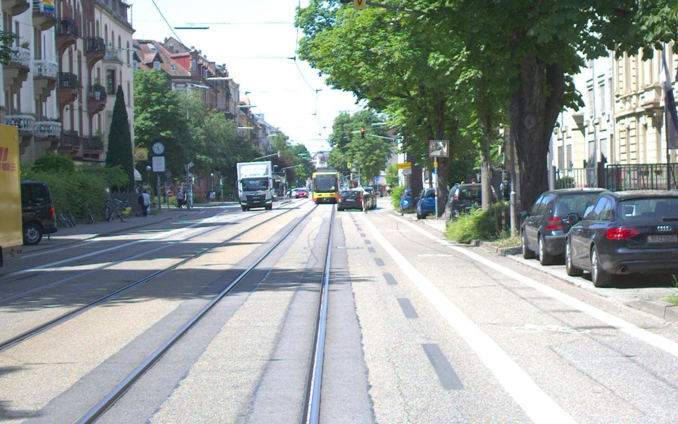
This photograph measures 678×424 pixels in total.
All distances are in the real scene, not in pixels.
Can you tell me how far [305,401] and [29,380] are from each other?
8.32 ft

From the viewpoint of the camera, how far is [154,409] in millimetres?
10292

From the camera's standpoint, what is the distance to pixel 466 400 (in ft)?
34.5

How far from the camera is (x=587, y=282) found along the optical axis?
23.6 m

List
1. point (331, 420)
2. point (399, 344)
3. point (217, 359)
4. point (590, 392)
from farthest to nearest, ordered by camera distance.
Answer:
point (399, 344)
point (217, 359)
point (590, 392)
point (331, 420)

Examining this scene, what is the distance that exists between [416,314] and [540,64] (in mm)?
18545

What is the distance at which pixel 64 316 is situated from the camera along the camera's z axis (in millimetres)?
17784

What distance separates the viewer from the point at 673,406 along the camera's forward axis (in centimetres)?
1016

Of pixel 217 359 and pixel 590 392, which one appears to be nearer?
pixel 590 392

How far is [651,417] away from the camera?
9.70 meters

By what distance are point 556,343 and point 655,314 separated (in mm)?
3860

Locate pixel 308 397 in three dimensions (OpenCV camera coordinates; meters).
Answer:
(-0.22, 1.33, 10.82)

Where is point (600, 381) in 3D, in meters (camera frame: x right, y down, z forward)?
(2.00, 1.29, 11.48)

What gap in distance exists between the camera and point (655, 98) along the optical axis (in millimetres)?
71666

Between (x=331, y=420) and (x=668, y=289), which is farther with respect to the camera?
(x=668, y=289)

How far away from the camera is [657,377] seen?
11.6 m

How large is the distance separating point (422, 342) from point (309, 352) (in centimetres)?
124

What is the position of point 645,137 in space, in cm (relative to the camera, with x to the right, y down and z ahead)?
(1495, -363, 7291)

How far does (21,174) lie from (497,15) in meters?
12.3

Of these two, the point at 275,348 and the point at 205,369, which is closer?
the point at 205,369

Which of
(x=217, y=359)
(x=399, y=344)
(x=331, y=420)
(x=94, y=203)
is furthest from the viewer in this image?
(x=94, y=203)

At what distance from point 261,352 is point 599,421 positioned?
4616 mm

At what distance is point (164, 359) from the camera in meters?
13.2
